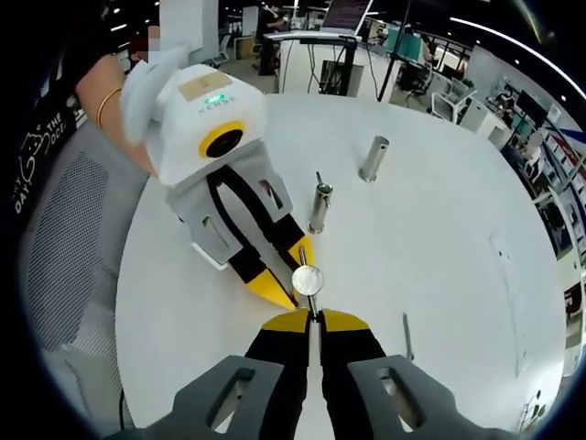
Distance from camera: which is greater, the loose cotter pin at 406,334 or the surface at 377,224? Tell me briefly.
=> the surface at 377,224
In the actual world, the loose cotter pin at 406,334 is how far from the surface at 222,348, in centimeters? Roughly is fine. Tell me briefly.
=> About 18 cm.
How far off is the surface at 430,268 from the surface at 441,135, in centimeters? Roughly is fine. Tell me briefly.
=> About 43 cm apart.
Can you tell how far the surface at 441,135 is from the camera, in centimeters? Roughly is fine. Tell me briefly.
=> It's 40 cm away.
